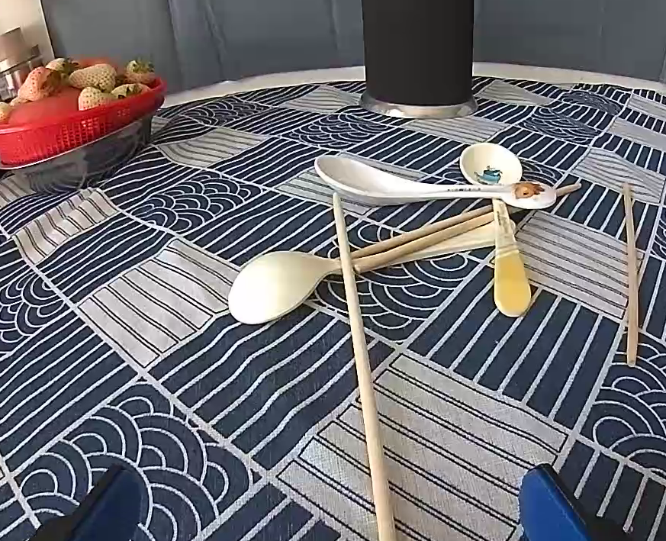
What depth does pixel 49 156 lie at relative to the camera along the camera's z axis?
0.313m

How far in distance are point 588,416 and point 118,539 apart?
156 millimetres

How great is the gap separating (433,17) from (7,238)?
0.396m

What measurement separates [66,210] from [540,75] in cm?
60.2

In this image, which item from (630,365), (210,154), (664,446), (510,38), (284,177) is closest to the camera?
(664,446)

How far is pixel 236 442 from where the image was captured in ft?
0.498

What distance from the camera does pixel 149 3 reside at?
0.511 meters

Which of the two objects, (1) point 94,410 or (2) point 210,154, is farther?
(2) point 210,154

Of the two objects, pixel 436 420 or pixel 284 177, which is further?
pixel 284 177

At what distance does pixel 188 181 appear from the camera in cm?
33.4

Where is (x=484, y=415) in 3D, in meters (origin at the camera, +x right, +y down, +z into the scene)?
(0.053, 0.050, 0.153)

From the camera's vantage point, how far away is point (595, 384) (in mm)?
160

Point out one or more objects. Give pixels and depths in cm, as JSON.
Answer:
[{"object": "black cylindrical holder", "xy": [415, 32], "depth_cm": 37.3}, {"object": "patterned spoon", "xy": [491, 163], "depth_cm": 30.1}, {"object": "cream spoon", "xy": [270, 289], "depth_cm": 20.1}, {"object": "white ceramic spoon", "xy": [375, 181], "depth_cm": 28.1}, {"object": "blue patterned tablecloth", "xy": [177, 452], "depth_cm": 14.9}, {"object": "yellow-handled spoon", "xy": [510, 280], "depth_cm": 19.9}]

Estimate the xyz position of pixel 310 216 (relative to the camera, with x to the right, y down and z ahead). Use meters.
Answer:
(-0.013, -0.031, 0.270)

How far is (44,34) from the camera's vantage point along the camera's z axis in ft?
1.662

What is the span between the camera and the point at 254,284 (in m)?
0.204

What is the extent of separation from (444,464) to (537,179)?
23.3 cm

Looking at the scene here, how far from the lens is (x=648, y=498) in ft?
0.383
